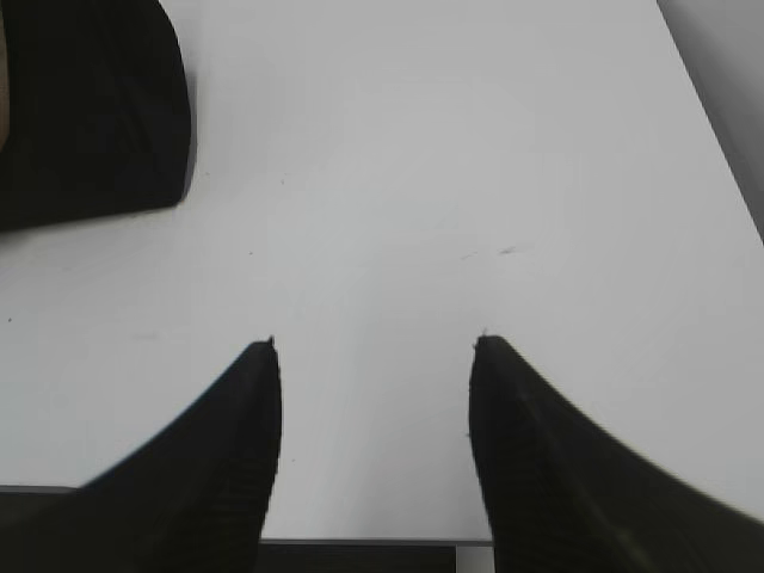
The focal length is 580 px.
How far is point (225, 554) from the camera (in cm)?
7.9
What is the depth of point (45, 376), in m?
0.354
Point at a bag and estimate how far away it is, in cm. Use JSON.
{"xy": [99, 140], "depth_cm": 37.0}
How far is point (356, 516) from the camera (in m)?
0.313
